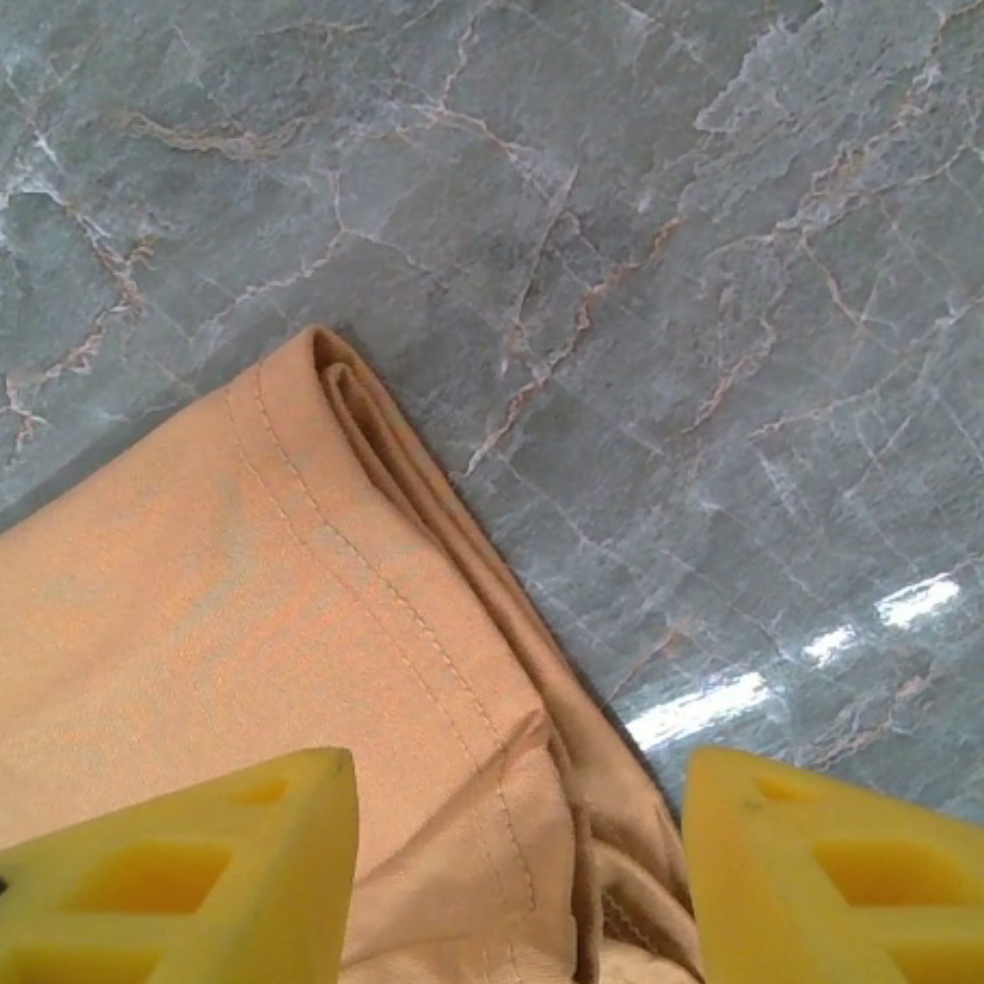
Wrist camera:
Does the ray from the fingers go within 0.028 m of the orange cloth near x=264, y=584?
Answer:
No
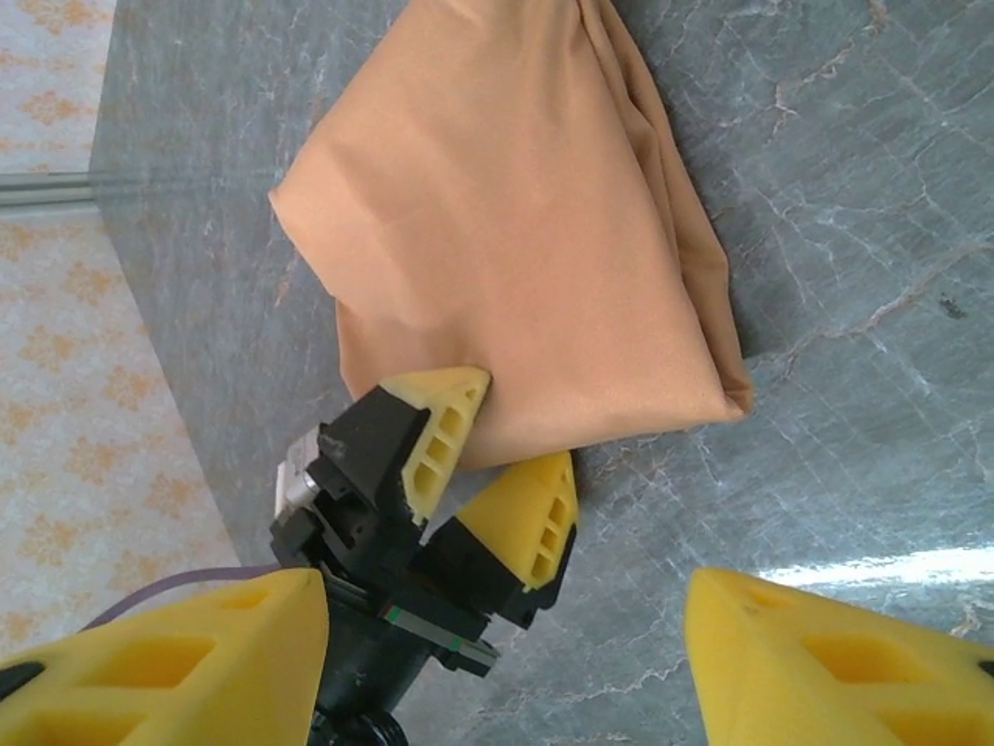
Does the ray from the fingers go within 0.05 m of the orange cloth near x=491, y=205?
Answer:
Yes
